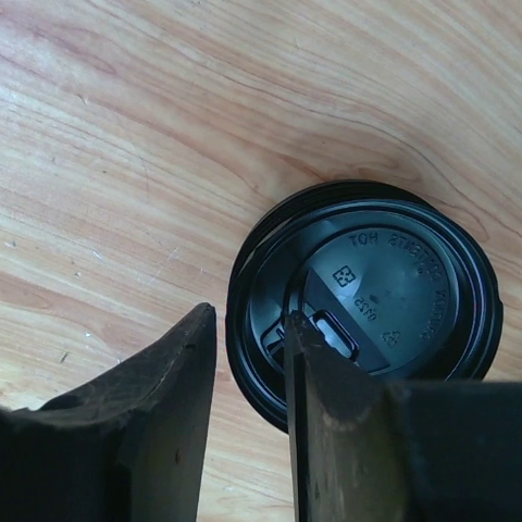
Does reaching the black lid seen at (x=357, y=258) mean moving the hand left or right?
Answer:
Going by the photo, right.
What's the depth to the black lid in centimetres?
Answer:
The depth is 15.8 centimetres.
